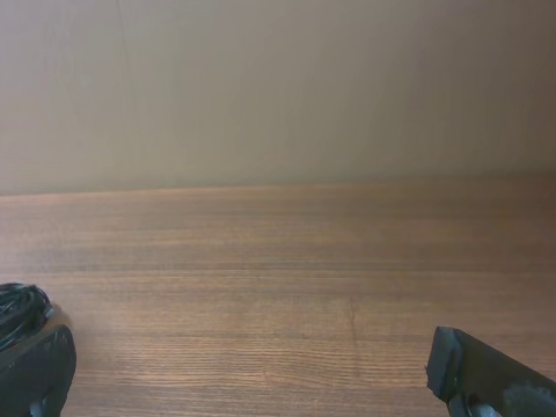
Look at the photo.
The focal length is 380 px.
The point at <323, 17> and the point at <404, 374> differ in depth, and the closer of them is the point at <404, 374>.
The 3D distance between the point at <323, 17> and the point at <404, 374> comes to 459 millimetres.
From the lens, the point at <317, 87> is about 569 millimetres away.
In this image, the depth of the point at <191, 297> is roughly 382 millimetres.
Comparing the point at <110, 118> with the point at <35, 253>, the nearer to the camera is the point at <35, 253>.
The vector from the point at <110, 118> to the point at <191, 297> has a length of 361 millimetres.
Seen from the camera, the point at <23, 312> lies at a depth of 321 millimetres.
